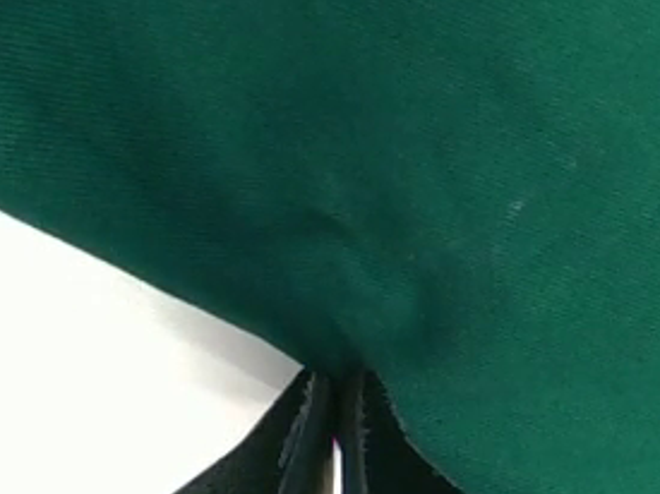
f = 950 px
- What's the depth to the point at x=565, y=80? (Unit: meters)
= 0.143
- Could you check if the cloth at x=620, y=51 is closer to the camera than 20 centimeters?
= yes
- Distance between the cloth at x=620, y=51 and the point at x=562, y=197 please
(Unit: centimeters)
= 2.4
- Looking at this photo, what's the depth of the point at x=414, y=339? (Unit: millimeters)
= 155
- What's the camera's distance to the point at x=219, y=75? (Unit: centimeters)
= 14.7
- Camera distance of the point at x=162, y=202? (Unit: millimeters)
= 151
